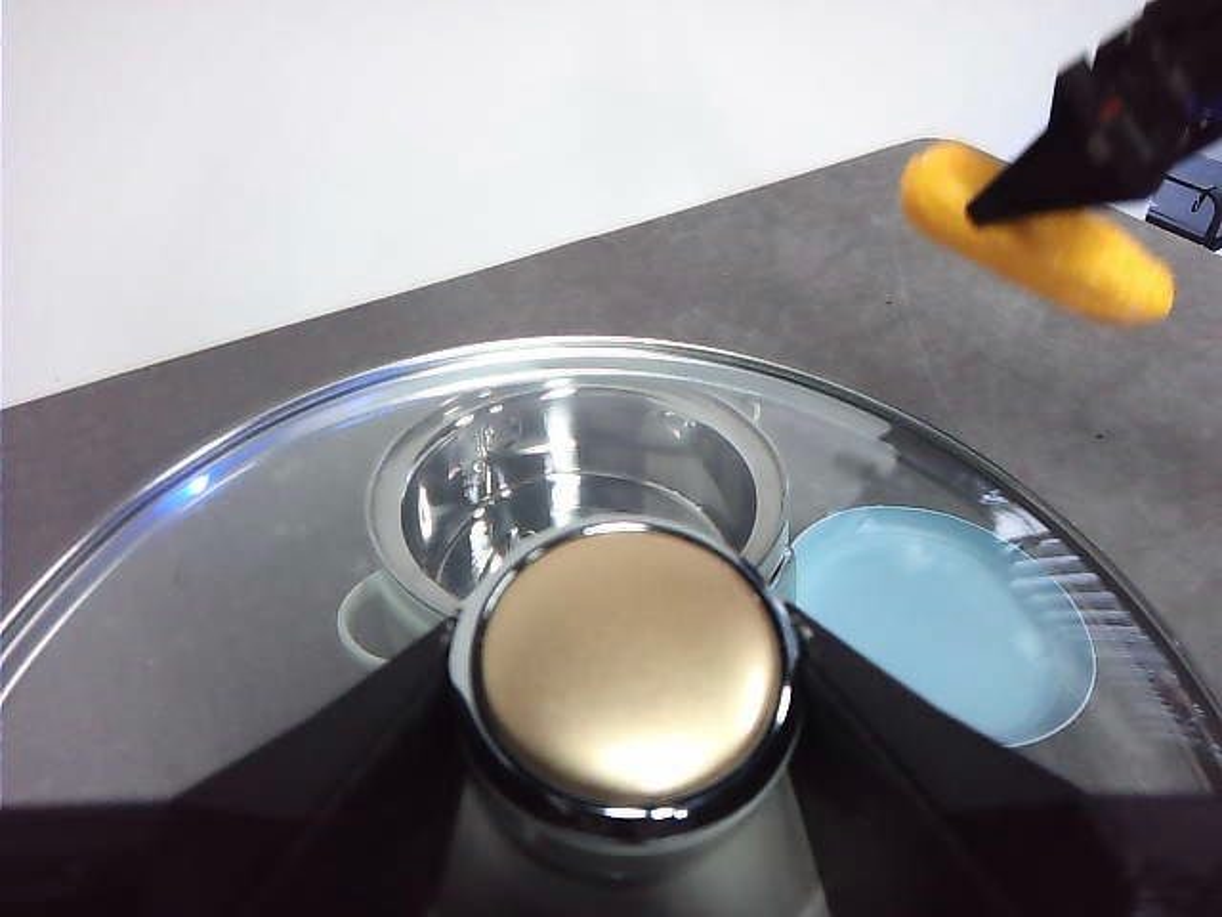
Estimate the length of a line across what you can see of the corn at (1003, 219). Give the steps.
Real size ≈ 12.2 cm
Edges: (905, 167), (1170, 309)
Apparent size = √((1170 - 905)² + (309 - 167)²) = 301 px
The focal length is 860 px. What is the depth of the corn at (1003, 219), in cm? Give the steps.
Depth = focal length · real size / apparent size = 860 · 12.2 / 301 = 34.9 cm
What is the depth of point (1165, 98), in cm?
29.0
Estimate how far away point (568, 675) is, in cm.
9.6
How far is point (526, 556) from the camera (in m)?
0.11
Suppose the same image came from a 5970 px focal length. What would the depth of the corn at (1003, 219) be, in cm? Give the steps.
Depth = focal length · real size / apparent size = 5970 · 12.2 / 301 = 242.0 cm
